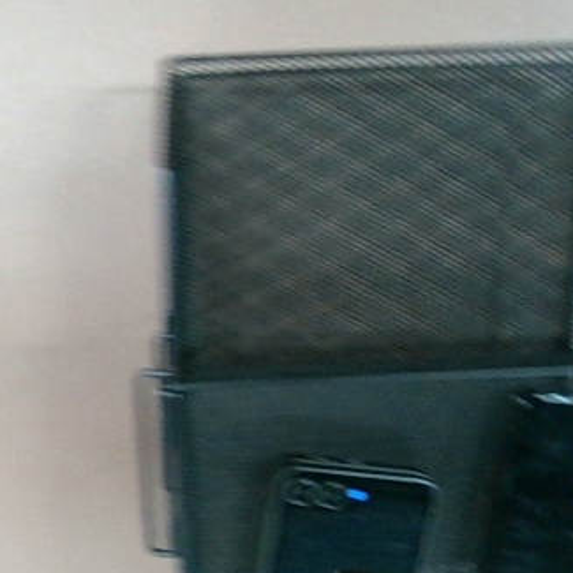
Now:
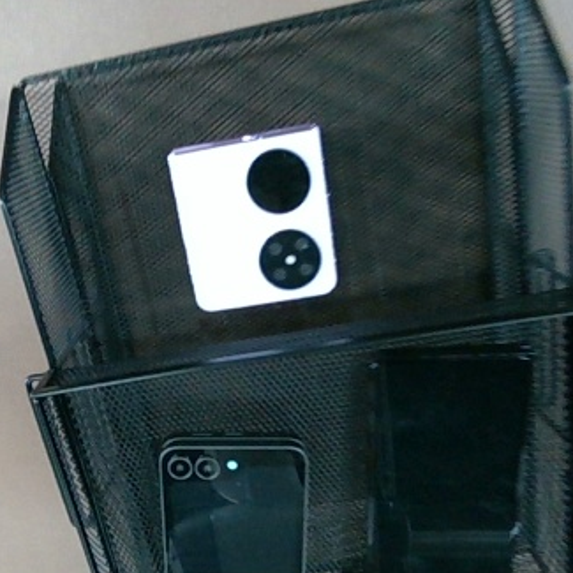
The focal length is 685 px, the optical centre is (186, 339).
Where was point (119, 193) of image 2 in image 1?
[217, 206]
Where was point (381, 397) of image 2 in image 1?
[524, 436]
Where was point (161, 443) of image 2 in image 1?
[276, 463]
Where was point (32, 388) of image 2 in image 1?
[163, 381]
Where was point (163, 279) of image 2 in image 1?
[244, 303]
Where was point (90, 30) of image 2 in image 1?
[223, 38]
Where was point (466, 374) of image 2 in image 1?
out of view
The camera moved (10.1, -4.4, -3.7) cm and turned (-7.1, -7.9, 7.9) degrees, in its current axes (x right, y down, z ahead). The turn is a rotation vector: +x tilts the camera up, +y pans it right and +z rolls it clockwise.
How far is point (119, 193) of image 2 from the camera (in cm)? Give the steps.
Match in image 1: (217, 206)
Lens distortion: small
Without the rotation = (217, 206) rotated by (7.1, 7.9, -7.9) degrees = (290, 103)
Shift in x = 290 − 119 = 171 px
Pixels from centre = 290 − 186 = 104 px
Depth = (focal length × move right − pixels from centre × move ahead) ÷ shift = (685 × 10.1 − 104 × (-3.7)) ÷ 171 = (6918.5 − (-384.8)) ÷ 171 = 7303.3 ÷ 171 = 42.7 cm
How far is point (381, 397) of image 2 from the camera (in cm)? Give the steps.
Match in image 1: (524, 436)
Lens distortion: small
Without the rotation = (524, 436) rotated by (7.1, 7.9, -7.9) degrees = (653, 297)
Shift in x = 653 − 381 = 272 px
Pixels from centre = 653 − 186 = 467 px
Depth = (focal length × move right − pixels from centre × move ahead) ÷ shift = (685 × 10.1 − 467 × (-3.7)) ÷ 272 = (6918.5 − (-1727.9)) ÷ 272 = 8646.4 ÷ 272 = 31.8 cm
